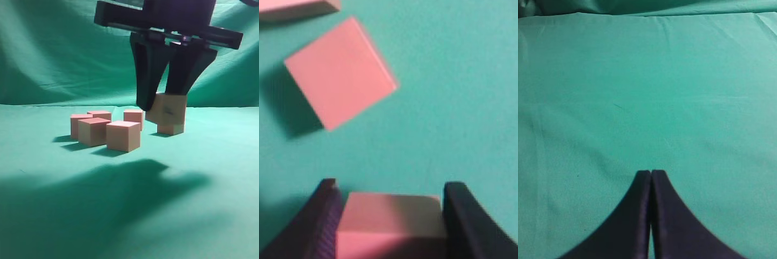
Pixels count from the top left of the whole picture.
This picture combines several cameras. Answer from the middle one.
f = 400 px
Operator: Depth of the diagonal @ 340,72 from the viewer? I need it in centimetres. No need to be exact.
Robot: 14 centimetres
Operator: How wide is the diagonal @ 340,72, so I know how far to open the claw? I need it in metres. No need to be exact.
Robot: 0.03 metres
